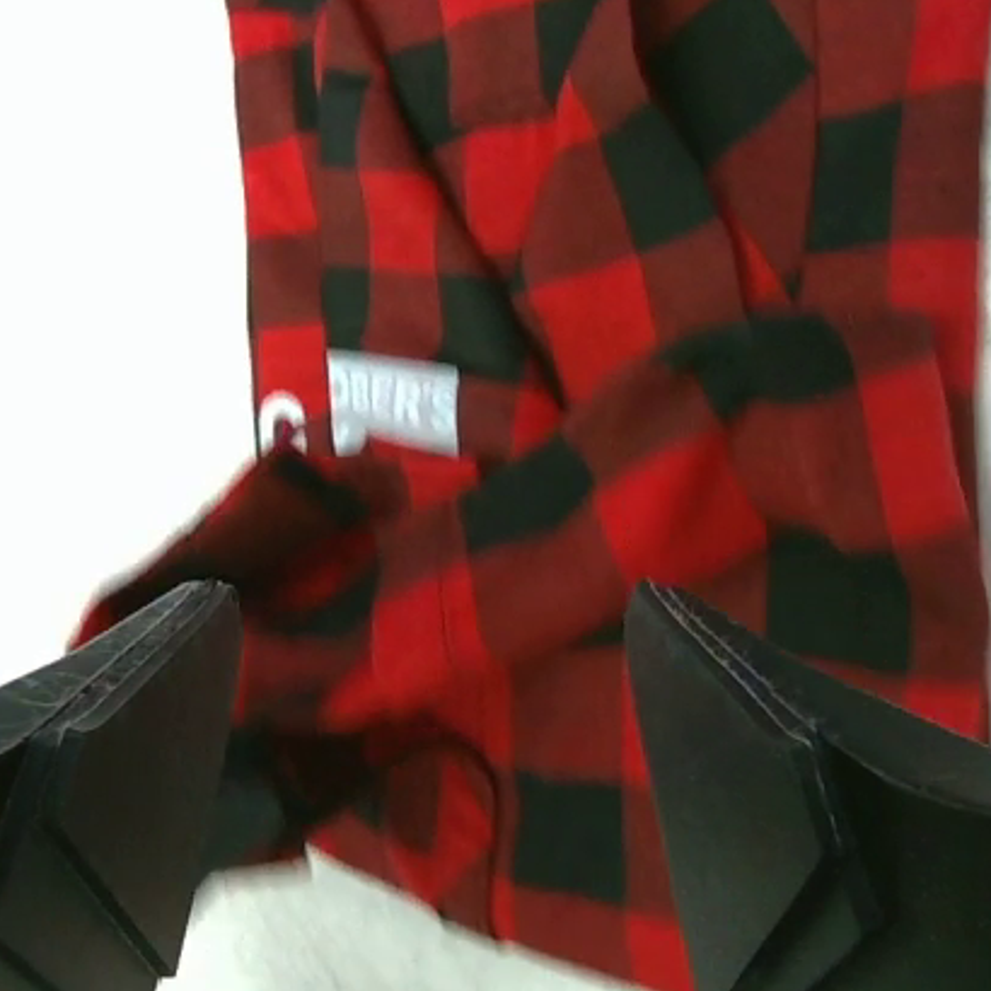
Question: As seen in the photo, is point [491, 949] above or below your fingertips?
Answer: In the photo, point [491, 949] is below the fingertips.

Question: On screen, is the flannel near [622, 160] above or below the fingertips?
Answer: In the photo, the flannel near [622, 160] is above the fingertips.

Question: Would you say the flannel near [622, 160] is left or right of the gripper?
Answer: For the flannel near [622, 160], it's right.

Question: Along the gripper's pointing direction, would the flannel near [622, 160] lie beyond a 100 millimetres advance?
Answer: yes

